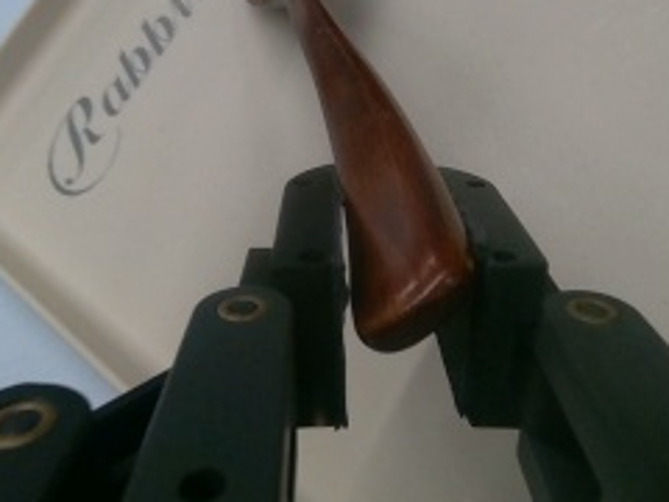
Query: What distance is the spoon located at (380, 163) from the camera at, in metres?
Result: ~0.098 metres
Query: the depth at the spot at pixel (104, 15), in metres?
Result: ~0.216 metres
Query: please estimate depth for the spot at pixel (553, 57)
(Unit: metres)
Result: ~0.152 metres
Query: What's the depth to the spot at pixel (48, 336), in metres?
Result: ~0.185 metres
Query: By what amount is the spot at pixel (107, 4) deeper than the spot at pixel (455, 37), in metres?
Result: ~0.054 metres
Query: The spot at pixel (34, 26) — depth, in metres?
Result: ~0.218 metres
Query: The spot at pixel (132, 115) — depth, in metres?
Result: ~0.197 metres
